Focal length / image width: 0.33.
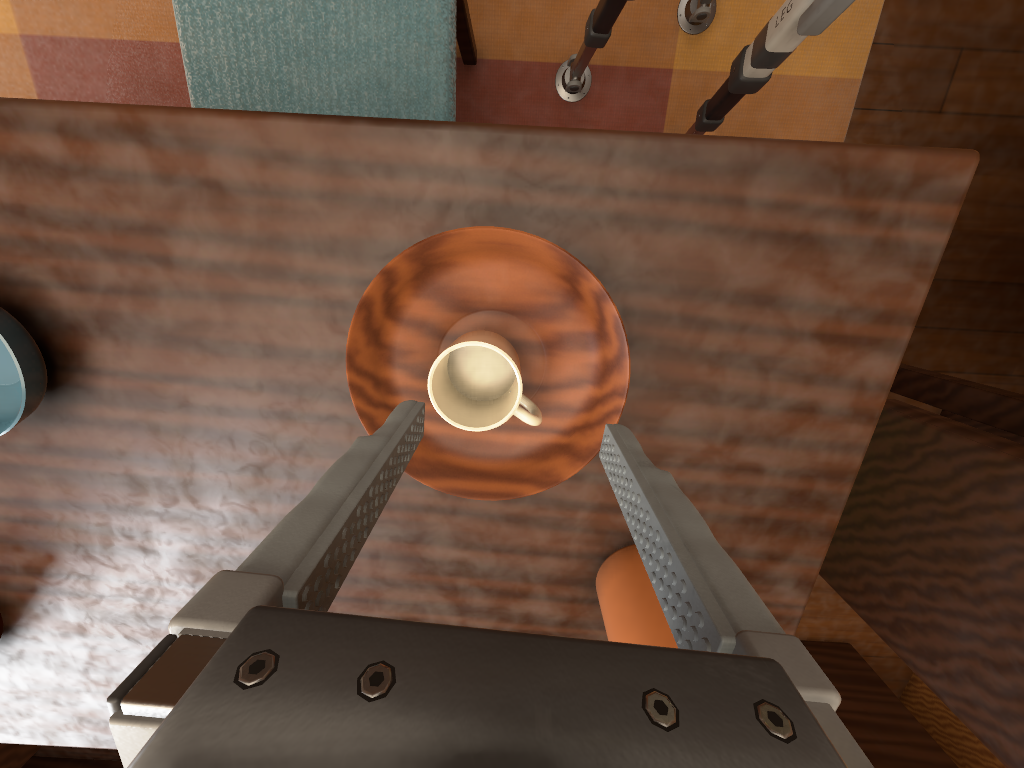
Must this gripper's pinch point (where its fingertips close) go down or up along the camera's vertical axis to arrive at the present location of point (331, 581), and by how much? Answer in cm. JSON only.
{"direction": "down", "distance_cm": 2.4}

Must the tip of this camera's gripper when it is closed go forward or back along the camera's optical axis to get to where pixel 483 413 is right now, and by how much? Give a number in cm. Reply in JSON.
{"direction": "forward", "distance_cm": 22.6}

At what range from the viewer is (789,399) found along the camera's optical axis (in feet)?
1.419

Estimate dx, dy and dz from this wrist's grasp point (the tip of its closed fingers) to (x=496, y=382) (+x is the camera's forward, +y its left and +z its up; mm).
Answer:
(252, 18, 22)

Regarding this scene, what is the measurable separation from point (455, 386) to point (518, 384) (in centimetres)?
10.3

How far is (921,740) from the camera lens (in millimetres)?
1229

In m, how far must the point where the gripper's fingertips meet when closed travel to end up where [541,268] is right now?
0.241

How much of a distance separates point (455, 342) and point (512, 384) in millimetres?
93

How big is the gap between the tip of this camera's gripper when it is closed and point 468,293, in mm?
254

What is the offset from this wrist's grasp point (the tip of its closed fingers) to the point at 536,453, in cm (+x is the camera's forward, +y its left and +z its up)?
(26.4, -2.8, -6.1)

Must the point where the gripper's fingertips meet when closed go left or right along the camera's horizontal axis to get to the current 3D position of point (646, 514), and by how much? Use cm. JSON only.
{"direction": "right", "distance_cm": 3.9}

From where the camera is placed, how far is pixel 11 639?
578mm

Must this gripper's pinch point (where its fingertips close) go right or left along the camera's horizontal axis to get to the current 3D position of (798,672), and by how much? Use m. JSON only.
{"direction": "right", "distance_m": 0.049}

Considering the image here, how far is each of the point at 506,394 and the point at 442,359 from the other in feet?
0.294

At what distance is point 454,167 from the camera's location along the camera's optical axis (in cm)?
36.5

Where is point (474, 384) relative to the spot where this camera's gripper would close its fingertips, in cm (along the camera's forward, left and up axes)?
(25.3, 4.4, 2.0)

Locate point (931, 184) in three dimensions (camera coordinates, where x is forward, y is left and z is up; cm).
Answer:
(36.2, -41.2, 19.6)

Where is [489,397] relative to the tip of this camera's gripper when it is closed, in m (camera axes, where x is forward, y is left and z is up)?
(0.258, 0.027, 0.005)

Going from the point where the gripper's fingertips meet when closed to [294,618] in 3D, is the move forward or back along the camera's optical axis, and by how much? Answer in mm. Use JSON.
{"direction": "back", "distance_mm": 113}

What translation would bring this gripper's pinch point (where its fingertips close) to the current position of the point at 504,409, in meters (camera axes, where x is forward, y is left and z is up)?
(0.211, 0.009, -0.006)
